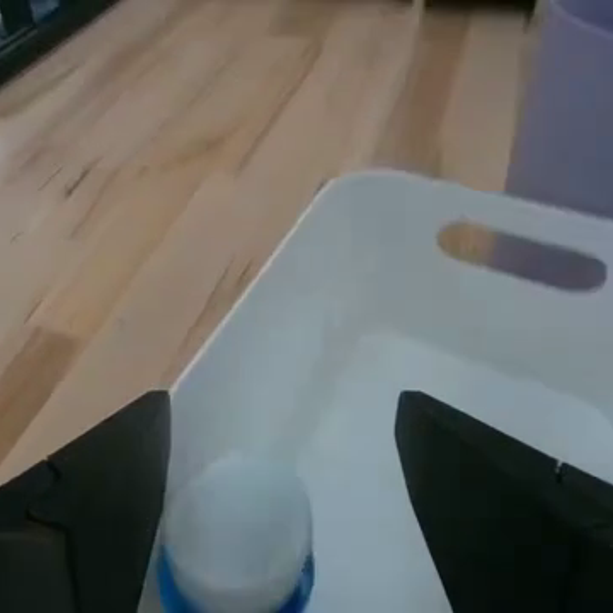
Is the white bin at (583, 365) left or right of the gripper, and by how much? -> right 122 mm
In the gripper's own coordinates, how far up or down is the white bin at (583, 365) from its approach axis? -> down 38 mm
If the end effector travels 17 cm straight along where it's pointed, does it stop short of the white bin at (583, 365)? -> no
